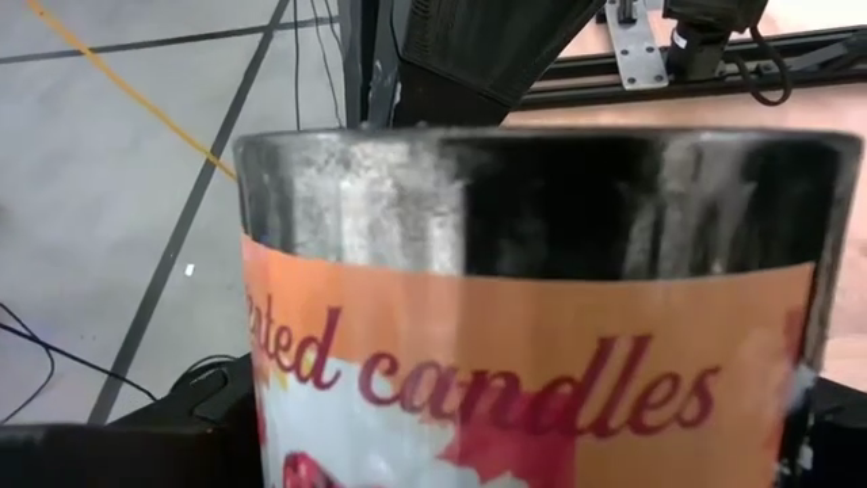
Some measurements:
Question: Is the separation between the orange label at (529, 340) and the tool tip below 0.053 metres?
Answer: No.

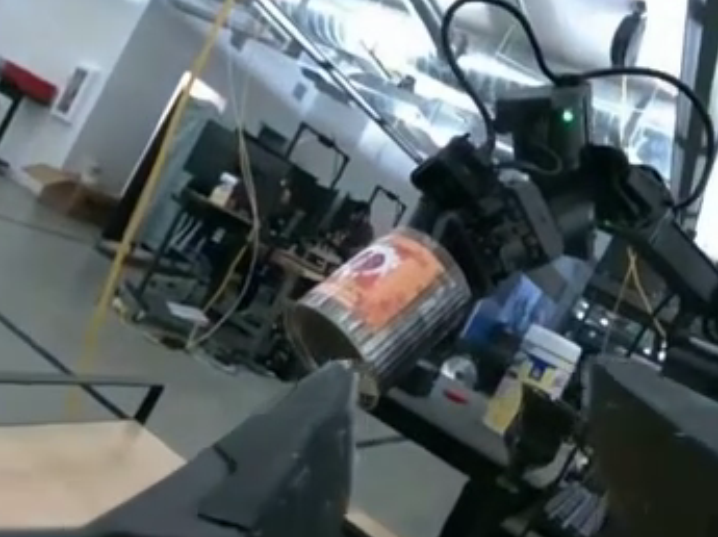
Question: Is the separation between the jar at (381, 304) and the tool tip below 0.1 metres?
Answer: No.

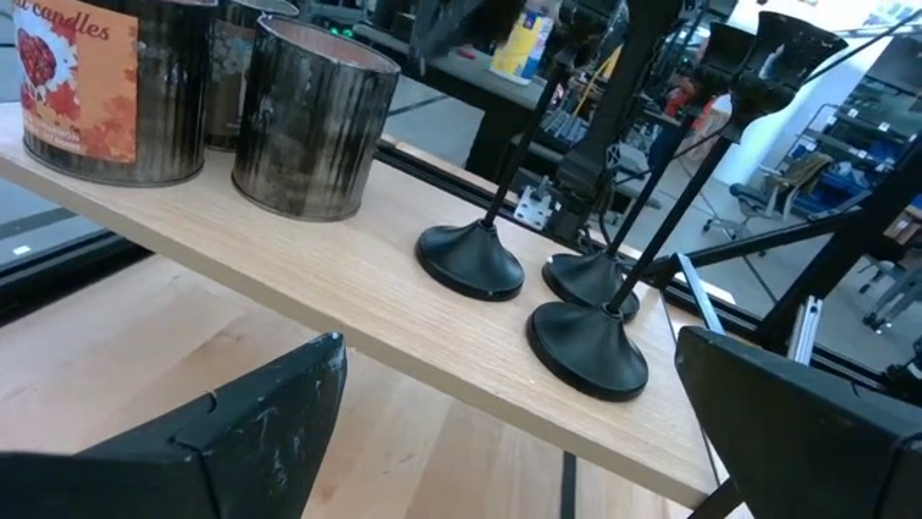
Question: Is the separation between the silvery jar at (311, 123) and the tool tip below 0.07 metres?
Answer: No.

